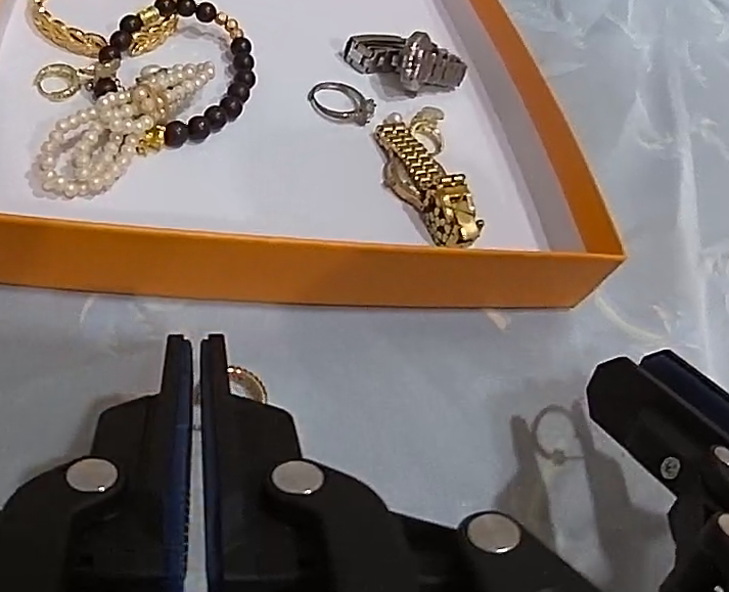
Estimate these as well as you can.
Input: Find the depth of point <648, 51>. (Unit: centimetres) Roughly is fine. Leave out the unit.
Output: 35
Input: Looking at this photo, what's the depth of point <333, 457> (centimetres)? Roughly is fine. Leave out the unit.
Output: 16
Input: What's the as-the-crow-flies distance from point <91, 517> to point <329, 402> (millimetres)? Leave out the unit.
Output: 95
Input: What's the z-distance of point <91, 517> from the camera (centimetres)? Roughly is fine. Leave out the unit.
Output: 7
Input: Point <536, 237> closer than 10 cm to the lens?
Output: no
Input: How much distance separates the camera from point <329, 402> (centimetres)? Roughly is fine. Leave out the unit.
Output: 16
